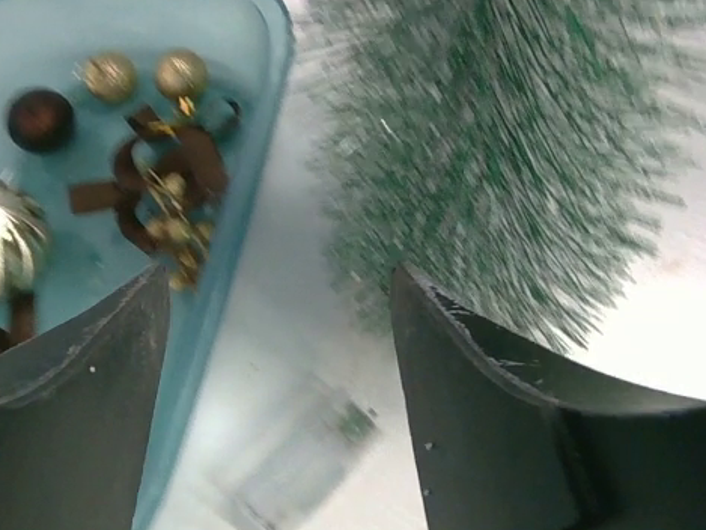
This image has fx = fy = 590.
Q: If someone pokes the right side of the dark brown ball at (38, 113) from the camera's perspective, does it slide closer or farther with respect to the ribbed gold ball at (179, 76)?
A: farther
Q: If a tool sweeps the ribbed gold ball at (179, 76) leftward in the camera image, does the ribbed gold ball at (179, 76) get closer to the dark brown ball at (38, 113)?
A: yes
